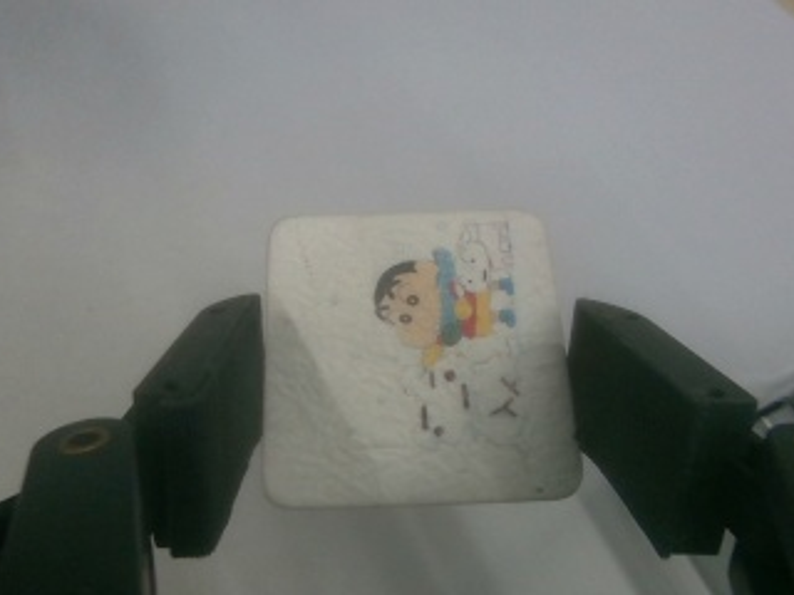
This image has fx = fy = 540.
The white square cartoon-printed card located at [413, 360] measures 0.05 metres across.
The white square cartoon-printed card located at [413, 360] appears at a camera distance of 0.09 metres.
